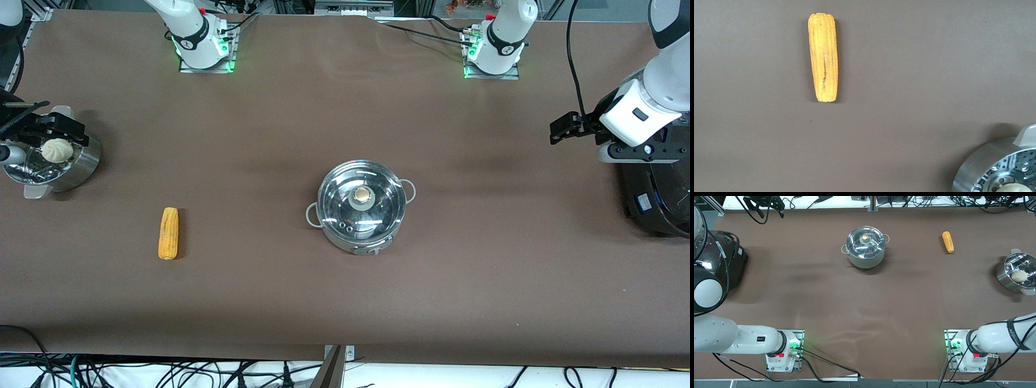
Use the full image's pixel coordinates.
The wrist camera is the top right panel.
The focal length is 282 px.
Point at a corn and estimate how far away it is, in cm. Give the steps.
Position in the image: (823, 57)
Endpoints: (820, 13), (827, 102)
Size in the image = √((827 - 820)² + (102 - 13)²) = 89 px
Physical size ≈ 15.4 cm
Depth = focal length × physical size / size in the image = 282 × 15.4 / 89 = 48.8 cm
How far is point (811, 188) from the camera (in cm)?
58.8
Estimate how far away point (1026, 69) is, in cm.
53.2
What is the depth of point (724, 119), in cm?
55.4
